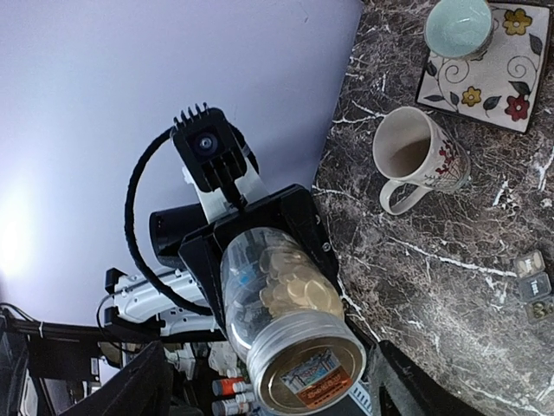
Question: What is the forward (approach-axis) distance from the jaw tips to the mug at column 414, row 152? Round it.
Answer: 31 cm.

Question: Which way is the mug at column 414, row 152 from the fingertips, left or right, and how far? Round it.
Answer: Right by 20 cm.

